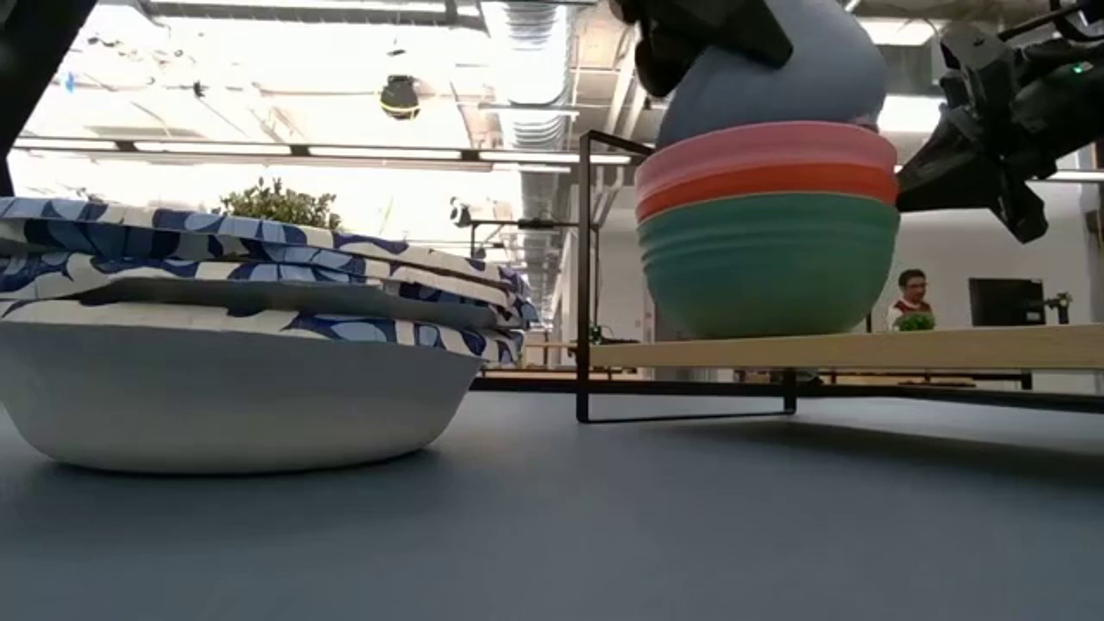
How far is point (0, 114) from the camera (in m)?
0.374
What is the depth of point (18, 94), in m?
0.377
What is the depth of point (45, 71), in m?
0.385
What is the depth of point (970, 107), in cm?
38.4
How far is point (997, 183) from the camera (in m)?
0.410
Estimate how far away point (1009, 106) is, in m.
0.347
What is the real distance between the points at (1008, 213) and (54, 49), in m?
0.709
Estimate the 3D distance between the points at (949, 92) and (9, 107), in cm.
68.6
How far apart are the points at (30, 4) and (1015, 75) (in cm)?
61.1
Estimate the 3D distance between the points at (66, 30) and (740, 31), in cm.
44.1
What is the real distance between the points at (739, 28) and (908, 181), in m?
0.227
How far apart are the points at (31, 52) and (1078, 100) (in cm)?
68.2
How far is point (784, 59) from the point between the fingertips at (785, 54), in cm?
0.3
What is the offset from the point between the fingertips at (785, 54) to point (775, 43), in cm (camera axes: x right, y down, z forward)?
-0.6, -0.3, -0.3
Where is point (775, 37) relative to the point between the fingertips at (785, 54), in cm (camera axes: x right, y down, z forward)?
-0.6, -0.7, -0.4
